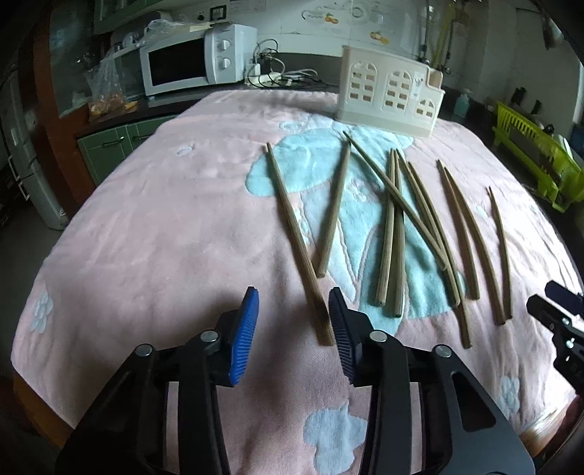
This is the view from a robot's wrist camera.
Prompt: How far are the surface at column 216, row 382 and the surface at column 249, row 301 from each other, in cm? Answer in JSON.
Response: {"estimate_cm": 4.9}

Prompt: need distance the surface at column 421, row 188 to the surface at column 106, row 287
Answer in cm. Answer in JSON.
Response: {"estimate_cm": 32.2}

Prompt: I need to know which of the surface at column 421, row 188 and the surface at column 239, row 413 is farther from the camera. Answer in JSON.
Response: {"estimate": "surface at column 421, row 188"}

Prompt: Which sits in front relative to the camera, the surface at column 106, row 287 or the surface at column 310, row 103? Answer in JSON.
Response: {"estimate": "surface at column 106, row 287"}

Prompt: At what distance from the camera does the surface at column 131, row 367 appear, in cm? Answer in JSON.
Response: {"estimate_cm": 5.2}

